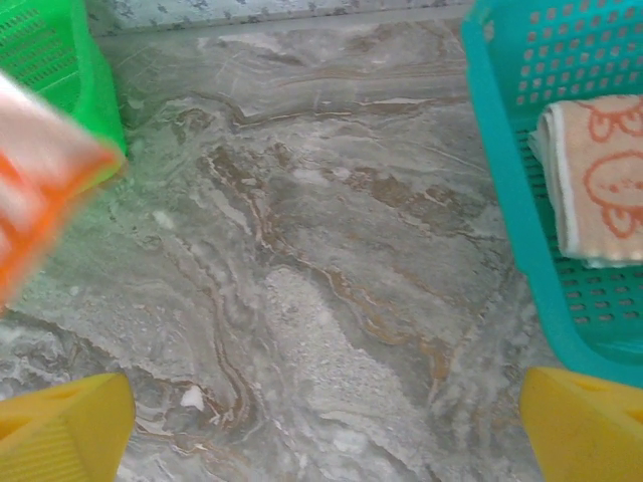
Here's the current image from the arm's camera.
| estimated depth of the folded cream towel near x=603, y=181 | 25.9 cm |
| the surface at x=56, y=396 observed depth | 7.9 cm |
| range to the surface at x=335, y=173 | 37.0 cm |
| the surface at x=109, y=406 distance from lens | 8.5 cm |
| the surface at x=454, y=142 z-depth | 35.1 cm |
